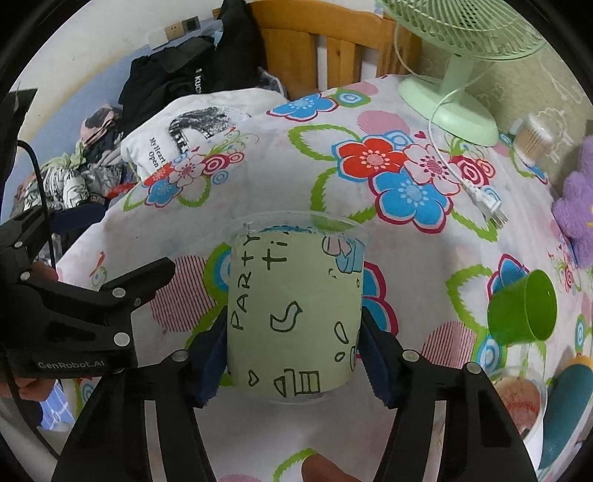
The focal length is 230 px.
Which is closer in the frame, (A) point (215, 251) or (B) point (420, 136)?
(A) point (215, 251)

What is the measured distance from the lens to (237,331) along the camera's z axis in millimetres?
87

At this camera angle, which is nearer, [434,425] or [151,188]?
[434,425]

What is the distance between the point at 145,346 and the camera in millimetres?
137

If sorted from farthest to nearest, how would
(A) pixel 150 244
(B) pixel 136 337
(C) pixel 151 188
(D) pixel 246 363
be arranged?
1. (C) pixel 151 188
2. (A) pixel 150 244
3. (B) pixel 136 337
4. (D) pixel 246 363

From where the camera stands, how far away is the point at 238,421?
0.377ft

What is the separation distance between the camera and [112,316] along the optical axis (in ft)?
0.248

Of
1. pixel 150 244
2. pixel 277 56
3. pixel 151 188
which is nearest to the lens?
pixel 150 244

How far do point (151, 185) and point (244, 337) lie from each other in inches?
8.19

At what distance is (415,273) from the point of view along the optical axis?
147 millimetres

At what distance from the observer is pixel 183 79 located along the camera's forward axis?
50.7 centimetres

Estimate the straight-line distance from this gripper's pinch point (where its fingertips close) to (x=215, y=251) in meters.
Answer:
0.080

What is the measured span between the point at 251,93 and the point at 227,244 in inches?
18.79

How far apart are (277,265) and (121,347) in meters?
0.072

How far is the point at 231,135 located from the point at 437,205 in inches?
8.70

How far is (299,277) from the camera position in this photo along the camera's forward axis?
84 mm

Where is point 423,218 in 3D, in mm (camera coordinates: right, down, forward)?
(105, -28, 165)

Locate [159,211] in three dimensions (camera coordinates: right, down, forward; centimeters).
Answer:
(-12.8, -3.9, 18.7)

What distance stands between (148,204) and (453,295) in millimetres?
283

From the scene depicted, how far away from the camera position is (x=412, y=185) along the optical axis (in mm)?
179

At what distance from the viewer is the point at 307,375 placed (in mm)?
78

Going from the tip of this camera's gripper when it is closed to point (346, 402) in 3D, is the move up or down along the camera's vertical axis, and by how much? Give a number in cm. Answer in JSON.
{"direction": "down", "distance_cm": 5.6}

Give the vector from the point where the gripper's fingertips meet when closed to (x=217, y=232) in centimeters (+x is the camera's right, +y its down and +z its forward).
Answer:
(-6.3, -5.3, 4.3)

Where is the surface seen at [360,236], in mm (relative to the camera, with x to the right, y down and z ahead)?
(47, -12, 162)

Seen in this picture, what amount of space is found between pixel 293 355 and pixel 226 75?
81.4 centimetres

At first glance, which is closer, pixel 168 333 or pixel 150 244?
pixel 168 333

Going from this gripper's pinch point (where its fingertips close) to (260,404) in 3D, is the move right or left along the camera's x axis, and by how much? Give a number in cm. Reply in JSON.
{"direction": "left", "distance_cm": 2.3}
